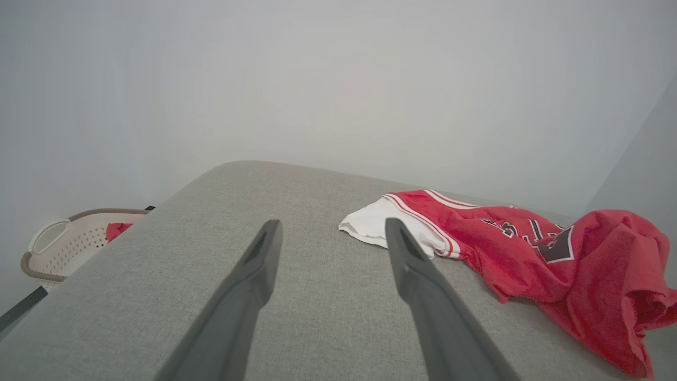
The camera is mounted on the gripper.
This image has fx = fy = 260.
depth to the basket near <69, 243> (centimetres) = 63.1
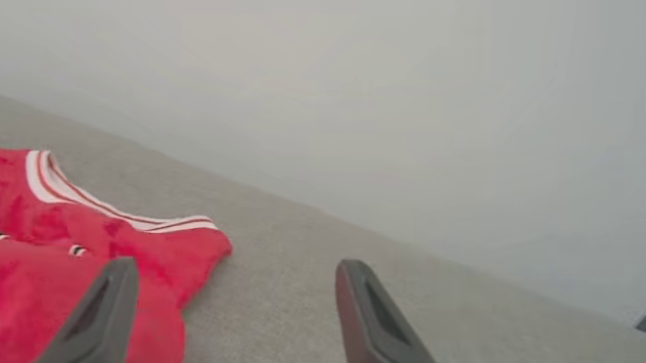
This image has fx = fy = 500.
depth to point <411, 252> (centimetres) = 42.6
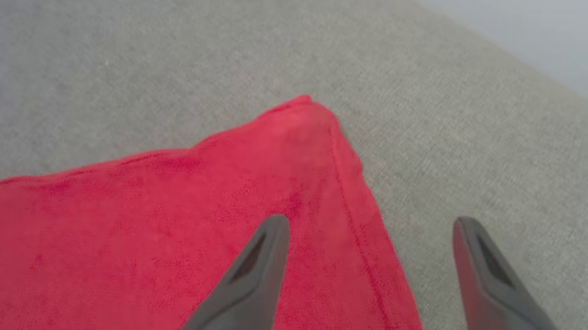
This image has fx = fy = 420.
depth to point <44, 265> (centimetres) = 23.0
